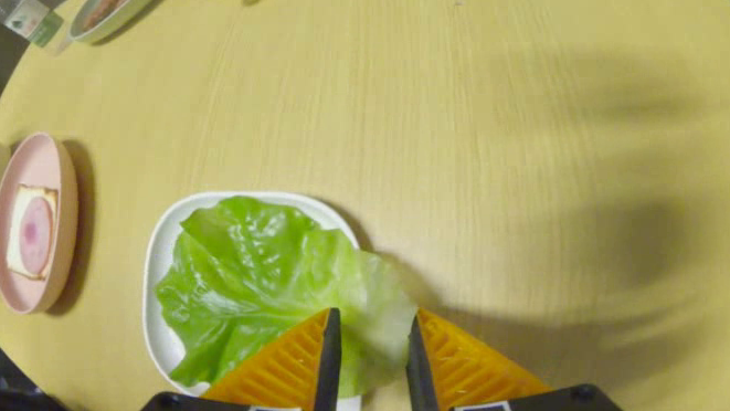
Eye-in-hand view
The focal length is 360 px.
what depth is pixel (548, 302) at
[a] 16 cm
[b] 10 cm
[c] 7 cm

a

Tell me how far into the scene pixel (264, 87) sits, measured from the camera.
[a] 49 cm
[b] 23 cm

b

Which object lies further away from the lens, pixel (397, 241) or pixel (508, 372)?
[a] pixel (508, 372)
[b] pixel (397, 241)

b

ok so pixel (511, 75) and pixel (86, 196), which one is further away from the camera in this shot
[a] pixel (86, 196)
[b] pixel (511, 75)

a

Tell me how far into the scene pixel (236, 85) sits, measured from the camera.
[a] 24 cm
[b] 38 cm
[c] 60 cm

a

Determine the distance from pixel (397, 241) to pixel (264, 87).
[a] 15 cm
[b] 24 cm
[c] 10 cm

a

